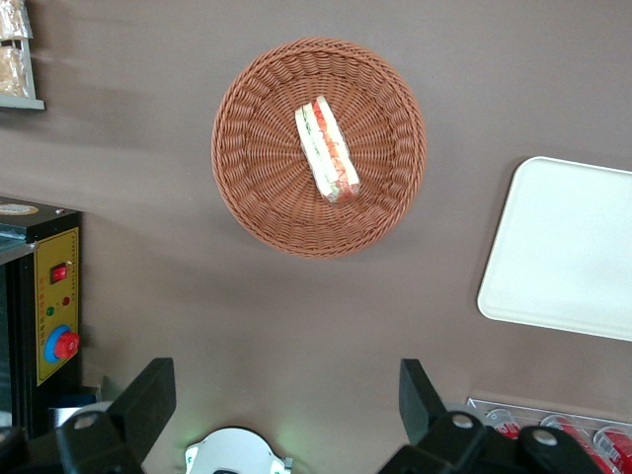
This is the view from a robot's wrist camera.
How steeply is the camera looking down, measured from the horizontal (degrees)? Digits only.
75
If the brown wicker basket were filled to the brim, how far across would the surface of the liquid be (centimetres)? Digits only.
27.4
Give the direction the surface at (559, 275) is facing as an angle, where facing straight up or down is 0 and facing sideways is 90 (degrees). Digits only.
1
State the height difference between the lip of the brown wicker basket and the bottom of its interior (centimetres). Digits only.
4.7
